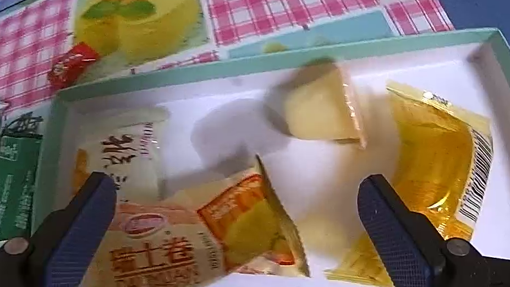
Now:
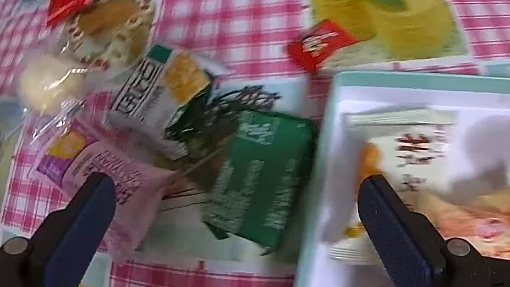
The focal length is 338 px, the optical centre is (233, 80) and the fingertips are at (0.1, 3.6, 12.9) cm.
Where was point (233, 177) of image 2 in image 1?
out of view
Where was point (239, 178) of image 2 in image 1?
out of view
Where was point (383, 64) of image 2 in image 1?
[121, 72]
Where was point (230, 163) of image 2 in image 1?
out of view
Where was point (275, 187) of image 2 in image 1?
[19, 194]
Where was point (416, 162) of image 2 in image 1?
[119, 162]
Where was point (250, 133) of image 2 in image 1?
[5, 154]
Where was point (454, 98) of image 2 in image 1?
[176, 92]
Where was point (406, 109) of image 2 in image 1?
[121, 113]
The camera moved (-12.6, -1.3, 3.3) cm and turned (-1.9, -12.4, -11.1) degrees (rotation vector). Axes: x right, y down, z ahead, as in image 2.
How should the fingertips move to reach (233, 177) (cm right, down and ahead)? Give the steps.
In image 1: out of view, so can't triangulate
Depth ~ 17.4 cm
Right of the camera = (x - centre x) * depth / focal length = (233 - 233) * 17.4 / 338 = 0.0 cm
Down from the camera = (y - centre y) * depth / focal length = (177 - 80) * 17.4 / 338 = 5.0 cm
From the fingertips = (right, down, depth) - fingertips = (0.0, 5.0, 17.4) - (0.1, 3.6, 12.9) = (-0.1, 1.4, 4.5) cm
If I closed now, would that point be between the fingertips? no
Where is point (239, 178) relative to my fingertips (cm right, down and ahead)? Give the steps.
In image 1: out of view, so can't triangulate
Depth ~ 17.3 cm
Right of the camera = (x - centre x) * depth / focal length = (239 - 233) * 17.3 / 338 = 0.3 cm
Down from the camera = (y - centre y) * depth / focal length = (178 - 80) * 17.3 / 338 = 5.0 cm
From the fingertips = (right, down, depth) - fingertips = (0.3, 5.0, 17.3) - (0.1, 3.6, 12.9) = (0.2, 1.4, 4.4) cm
If I closed now, would that point be between the fingertips? no
